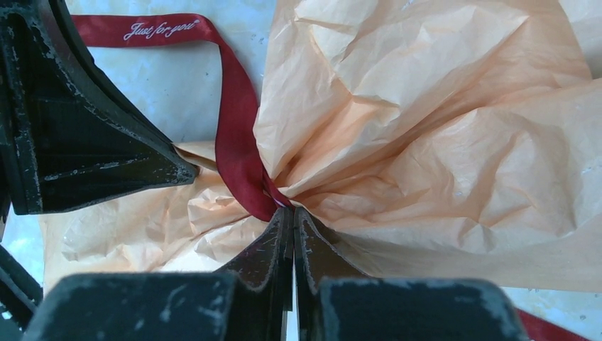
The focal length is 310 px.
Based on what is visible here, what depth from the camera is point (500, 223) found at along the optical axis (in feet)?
0.345

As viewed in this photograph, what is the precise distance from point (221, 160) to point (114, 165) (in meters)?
0.057

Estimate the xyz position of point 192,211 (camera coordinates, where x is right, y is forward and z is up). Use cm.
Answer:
(-5.9, 16.7, -2.1)

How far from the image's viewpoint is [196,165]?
0.185 metres

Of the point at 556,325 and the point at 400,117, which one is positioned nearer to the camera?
the point at 400,117

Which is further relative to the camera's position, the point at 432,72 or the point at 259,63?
the point at 259,63

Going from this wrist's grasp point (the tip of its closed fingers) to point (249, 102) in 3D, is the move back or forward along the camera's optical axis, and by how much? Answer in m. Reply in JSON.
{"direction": "forward", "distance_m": 0.040}

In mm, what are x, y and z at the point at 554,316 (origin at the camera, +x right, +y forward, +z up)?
(128, 153, -73)

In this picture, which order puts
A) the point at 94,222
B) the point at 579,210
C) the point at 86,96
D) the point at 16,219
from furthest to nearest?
1. the point at 16,219
2. the point at 94,222
3. the point at 86,96
4. the point at 579,210

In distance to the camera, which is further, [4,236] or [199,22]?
[4,236]

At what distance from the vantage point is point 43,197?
0.469 feet

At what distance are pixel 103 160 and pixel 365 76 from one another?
0.439 ft

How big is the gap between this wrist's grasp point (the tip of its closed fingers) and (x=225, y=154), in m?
0.046

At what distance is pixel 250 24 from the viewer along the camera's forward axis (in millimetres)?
205

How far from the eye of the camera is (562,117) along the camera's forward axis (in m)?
0.101

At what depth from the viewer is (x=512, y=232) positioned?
10.2 centimetres

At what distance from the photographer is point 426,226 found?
0.385 ft

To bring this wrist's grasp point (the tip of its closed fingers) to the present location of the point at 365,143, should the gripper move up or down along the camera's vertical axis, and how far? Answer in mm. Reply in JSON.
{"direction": "up", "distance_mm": 32}

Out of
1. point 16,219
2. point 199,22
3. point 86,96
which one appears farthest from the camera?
point 16,219

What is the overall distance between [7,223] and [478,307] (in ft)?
1.220

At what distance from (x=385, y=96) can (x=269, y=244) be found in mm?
66

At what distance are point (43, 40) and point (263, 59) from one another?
0.397ft

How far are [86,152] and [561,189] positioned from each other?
195 millimetres

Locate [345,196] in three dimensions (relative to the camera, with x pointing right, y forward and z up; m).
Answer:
(0.022, 0.154, -0.012)

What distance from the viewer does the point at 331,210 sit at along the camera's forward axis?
15.5cm

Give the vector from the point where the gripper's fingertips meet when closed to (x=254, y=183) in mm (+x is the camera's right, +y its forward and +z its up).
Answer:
(-20, 6, 15)

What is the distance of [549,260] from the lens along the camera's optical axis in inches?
3.98
